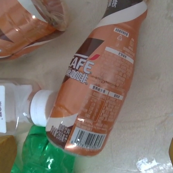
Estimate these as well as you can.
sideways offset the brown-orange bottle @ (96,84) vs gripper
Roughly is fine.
3 mm right.
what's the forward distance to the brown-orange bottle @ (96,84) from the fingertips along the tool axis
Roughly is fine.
Around 36 mm.
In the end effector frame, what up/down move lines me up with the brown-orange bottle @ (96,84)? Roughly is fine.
22 mm up.
